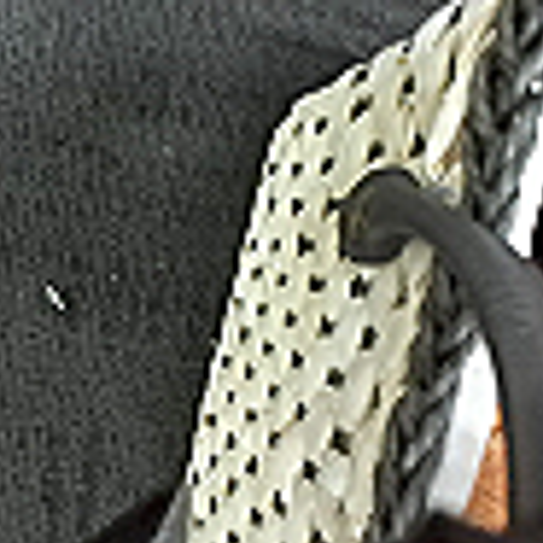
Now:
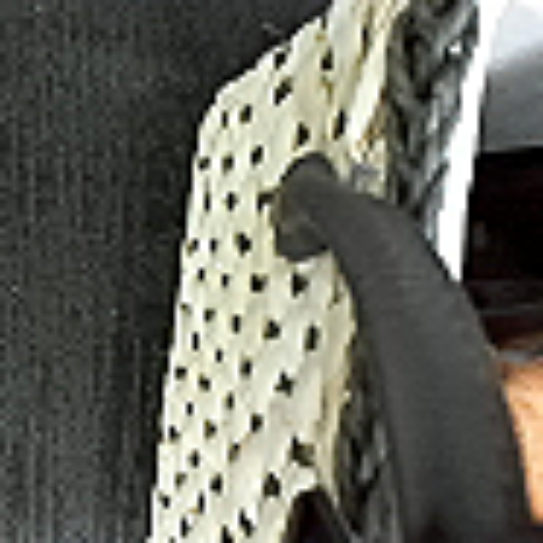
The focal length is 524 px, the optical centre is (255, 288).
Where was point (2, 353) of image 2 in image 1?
[99, 482]
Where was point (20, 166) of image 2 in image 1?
[134, 295]
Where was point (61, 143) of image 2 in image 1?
[174, 273]
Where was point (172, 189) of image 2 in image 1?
hidden
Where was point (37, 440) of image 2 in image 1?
out of view
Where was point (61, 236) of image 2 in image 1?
[166, 364]
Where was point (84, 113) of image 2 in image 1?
[198, 245]
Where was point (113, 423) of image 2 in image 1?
out of view
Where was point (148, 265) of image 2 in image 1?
hidden
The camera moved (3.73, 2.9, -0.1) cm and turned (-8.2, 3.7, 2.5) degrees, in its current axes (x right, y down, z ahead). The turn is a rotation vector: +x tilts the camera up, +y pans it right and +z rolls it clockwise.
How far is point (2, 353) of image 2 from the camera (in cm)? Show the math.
Match in image 1: (99, 482)
Lens distortion: small
Corrected for the turn = (99, 482) rotated by (8.2, -3.7, -2.5) degrees = (76, 411)
Disparity in x = 76 - 2 = 74 px
Pixels from centre = 76 - 255 = -179 px
Depth = (focal length * move right - pixels from centre * move ahead) / disparity = (524 * 3.73 - (-179) * (-0.1)) / 74 = (1954.52 - 17.9) / 74 = 1936.62 / 74 = 26.2 cm
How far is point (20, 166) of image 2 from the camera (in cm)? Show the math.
Match in image 1: (134, 295)
Lens distortion: small
Corrected for the turn = (134, 295) rotated by (8.2, -3.7, -2.5) degrees = (95, 225)
Disparity in x = 95 - 20 = 75 px
Pixels from centre = 95 - 255 = -160 px
Depth = (focal length * move right - pixels from centre * move ahead) / disparity = (524 * 3.73 - (-160) * (-0.1)) / 75 = (1954.52 - 16) / 75 = 1938.52 / 75 = 25.8 cm
